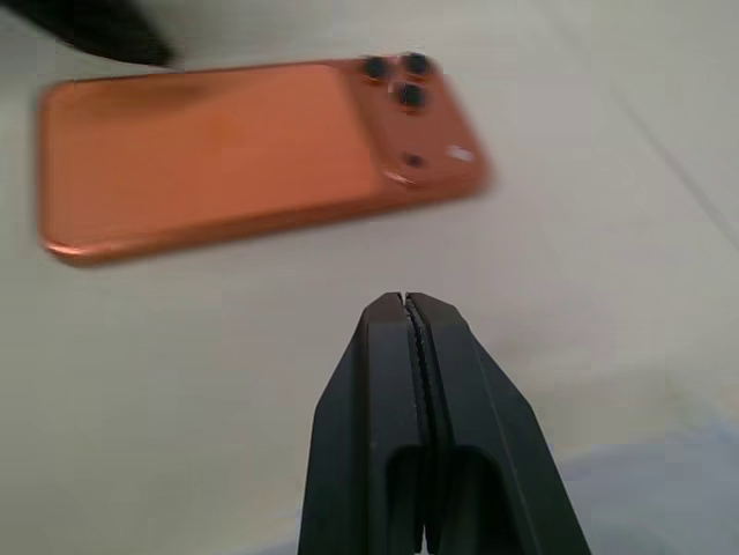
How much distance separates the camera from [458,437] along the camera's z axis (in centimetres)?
5.9

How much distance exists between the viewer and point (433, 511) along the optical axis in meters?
0.063

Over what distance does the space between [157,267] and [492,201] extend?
139 mm

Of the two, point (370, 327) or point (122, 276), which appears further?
point (122, 276)

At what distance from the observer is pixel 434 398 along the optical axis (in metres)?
0.065

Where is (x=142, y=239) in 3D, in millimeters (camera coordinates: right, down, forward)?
(-77, -13, 159)

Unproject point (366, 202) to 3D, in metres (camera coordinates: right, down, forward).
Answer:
(0.001, -0.029, 0.180)

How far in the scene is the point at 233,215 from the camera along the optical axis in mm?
166

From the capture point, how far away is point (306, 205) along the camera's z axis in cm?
17.3

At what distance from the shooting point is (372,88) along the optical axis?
0.672ft

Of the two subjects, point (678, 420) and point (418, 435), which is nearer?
point (418, 435)

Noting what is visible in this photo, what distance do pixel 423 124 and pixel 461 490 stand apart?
6.63 inches

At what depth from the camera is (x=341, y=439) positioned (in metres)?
0.061

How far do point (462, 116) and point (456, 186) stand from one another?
0.038 m

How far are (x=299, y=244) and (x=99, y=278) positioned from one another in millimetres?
70

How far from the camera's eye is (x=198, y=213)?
0.543 feet

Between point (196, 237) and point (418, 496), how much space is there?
130mm

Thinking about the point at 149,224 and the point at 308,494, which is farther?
the point at 149,224

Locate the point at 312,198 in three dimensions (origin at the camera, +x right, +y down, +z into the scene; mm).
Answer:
(-19, -30, 174)

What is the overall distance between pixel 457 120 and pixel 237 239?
11.0 cm

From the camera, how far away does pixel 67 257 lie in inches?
6.04
